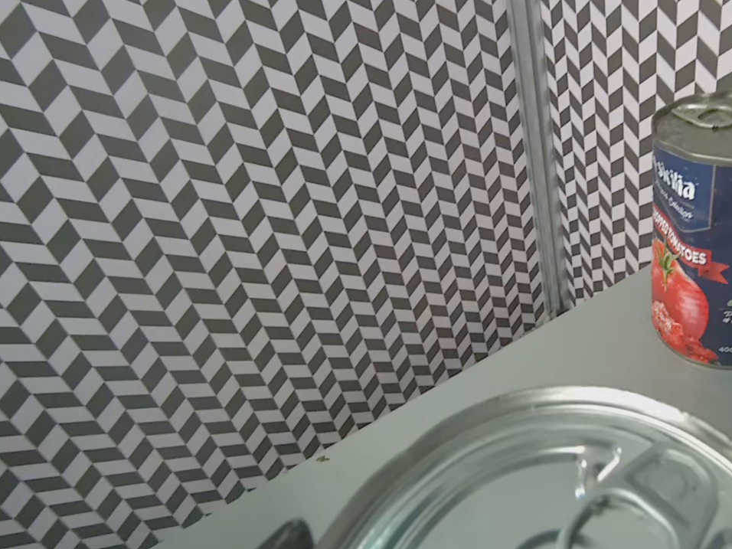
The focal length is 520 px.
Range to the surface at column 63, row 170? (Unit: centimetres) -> about 57.5cm
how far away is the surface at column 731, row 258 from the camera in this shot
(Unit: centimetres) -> about 18.0cm
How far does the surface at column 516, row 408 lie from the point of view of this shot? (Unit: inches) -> about 4.1in
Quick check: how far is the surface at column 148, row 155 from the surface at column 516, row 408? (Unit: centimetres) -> about 54.9cm
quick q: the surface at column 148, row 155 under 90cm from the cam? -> yes
